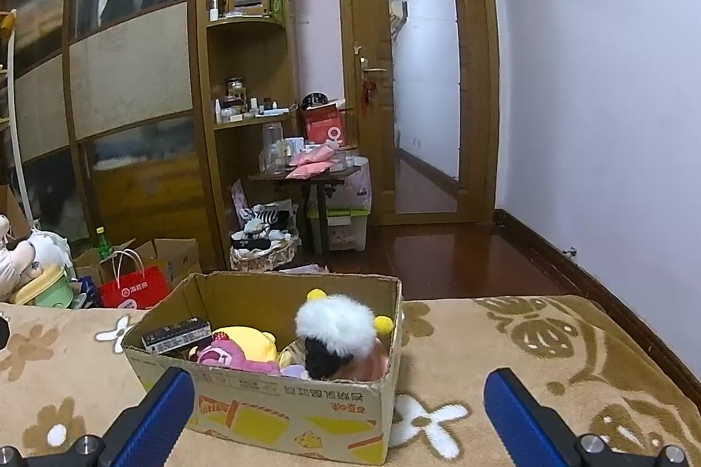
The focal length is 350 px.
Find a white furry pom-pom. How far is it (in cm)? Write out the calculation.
Position in the image: (336, 320)
Edge pixels: (301, 306), (374, 341)
Apparent size = √((374 − 301)² + (341 − 306)²) = 81 px
Real size ≈ 5.9 cm
Depth = focal length × real size ÷ apparent size = 350 × 5.9 ÷ 81 = 25.5 cm
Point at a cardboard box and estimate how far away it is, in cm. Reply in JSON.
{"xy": [330, 421], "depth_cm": 24.5}
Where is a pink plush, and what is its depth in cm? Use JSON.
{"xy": [221, 353], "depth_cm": 29.4}
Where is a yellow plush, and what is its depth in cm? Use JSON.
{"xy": [258, 345], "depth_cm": 35.7}
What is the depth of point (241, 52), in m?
1.282
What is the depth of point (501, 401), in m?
0.091
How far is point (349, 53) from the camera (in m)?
1.600
